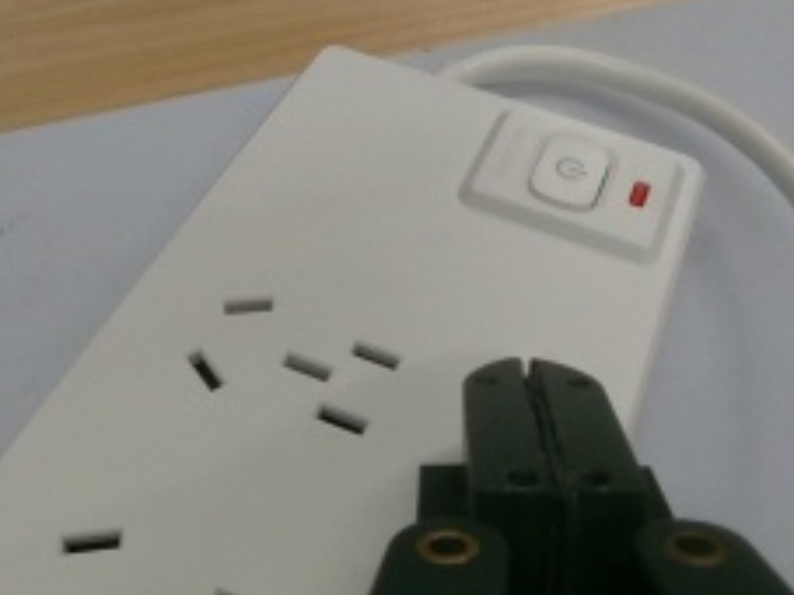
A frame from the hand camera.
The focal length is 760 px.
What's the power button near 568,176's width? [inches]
about 0.5 in
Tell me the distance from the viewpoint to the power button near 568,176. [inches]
about 5.7 in
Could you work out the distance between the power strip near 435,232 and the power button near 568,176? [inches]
about 1.1 in
